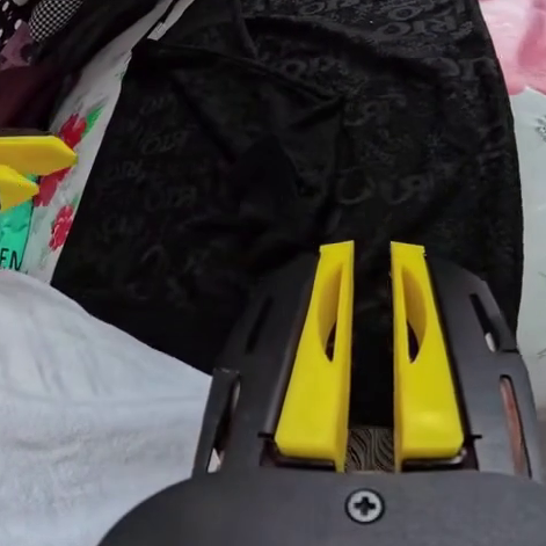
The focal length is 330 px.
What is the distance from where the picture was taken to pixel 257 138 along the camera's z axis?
34.4 cm

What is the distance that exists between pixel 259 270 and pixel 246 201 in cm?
7.8

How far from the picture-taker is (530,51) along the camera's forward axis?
8.37 inches

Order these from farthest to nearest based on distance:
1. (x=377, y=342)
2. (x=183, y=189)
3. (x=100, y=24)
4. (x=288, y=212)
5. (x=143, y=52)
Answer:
(x=100, y=24), (x=143, y=52), (x=183, y=189), (x=288, y=212), (x=377, y=342)

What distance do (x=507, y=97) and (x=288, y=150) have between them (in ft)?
0.730

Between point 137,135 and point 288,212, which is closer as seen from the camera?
point 288,212

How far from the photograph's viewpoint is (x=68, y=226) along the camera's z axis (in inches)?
20.61

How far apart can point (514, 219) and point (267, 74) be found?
0.334 meters

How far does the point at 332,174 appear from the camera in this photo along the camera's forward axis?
0.949 feet

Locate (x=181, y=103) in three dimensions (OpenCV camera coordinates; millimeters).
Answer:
(-144, -240, 437)

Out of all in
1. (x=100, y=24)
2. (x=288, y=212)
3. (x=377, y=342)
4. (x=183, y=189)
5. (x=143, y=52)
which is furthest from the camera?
(x=100, y=24)

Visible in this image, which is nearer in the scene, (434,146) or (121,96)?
(434,146)

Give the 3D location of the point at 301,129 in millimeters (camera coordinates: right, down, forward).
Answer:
(25, -149, 319)

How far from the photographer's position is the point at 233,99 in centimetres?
38.4

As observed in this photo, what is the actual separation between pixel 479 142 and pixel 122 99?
22.79 inches

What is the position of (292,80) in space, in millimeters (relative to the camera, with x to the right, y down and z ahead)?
(14, -225, 345)

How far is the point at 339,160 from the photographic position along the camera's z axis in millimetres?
290

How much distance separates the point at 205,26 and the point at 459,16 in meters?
0.408

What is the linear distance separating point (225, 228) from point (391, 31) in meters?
0.294

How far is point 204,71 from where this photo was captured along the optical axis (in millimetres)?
430

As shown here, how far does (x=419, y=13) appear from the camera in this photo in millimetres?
284

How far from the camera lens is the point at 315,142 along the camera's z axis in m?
0.307

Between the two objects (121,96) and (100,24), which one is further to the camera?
(100,24)
